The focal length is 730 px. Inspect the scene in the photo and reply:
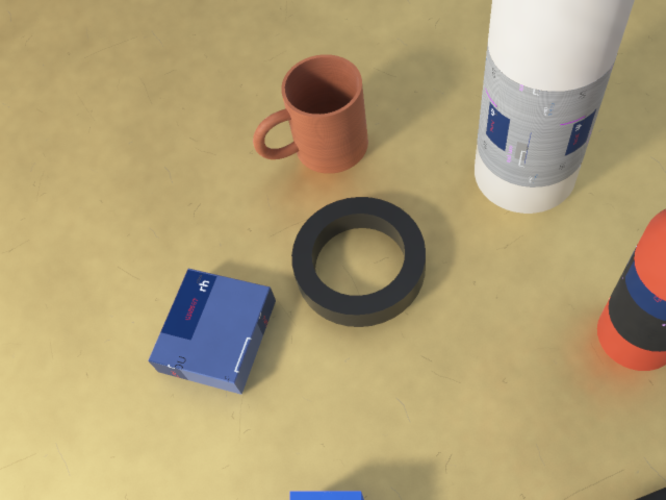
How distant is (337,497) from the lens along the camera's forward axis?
1.582 ft

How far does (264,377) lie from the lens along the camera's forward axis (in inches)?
22.76

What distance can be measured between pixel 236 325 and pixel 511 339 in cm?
21.5

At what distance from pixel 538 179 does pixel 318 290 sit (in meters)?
0.20

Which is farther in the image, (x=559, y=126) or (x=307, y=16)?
(x=307, y=16)

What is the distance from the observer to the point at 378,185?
2.148 ft

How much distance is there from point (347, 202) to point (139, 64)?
29.6cm

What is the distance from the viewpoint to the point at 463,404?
1.808 feet

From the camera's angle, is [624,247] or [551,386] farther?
[624,247]

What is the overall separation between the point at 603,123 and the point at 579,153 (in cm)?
11.4

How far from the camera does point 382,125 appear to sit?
68.7 cm

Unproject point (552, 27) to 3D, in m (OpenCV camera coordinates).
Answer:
(0.133, -0.135, 0.444)

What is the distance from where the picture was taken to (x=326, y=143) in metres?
0.63

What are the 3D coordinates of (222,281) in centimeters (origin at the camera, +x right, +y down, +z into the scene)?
(-9.0, 2.6, 59.3)

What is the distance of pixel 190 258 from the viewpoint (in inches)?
25.14

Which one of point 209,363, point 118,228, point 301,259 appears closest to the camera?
point 209,363

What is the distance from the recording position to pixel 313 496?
484mm

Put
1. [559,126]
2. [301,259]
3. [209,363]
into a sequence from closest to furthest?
[559,126]
[209,363]
[301,259]

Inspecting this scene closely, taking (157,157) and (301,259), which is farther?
(157,157)

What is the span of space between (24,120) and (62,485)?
0.38 metres

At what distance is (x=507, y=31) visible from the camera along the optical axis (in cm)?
47.1

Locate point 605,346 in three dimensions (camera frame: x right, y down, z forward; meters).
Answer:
(0.206, 0.073, 0.555)

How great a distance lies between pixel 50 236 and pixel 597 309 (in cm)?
47.8
